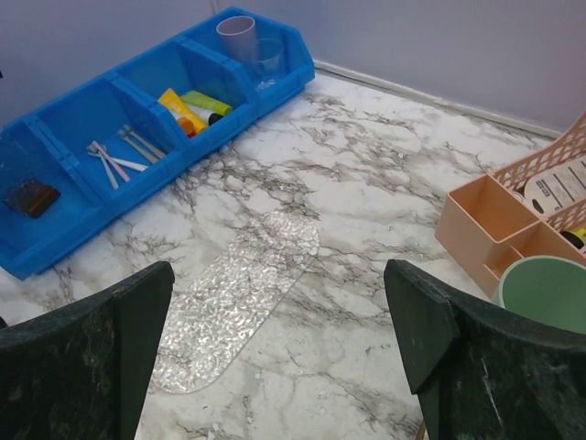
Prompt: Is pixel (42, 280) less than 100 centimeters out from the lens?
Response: Yes

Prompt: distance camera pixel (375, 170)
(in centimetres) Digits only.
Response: 58

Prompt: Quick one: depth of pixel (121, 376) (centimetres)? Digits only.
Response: 10

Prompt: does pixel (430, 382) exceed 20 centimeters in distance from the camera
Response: No

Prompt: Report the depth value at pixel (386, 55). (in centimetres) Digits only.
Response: 69

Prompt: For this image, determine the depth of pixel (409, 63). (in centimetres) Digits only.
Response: 68

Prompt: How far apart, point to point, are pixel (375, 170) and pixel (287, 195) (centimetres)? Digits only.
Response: 15

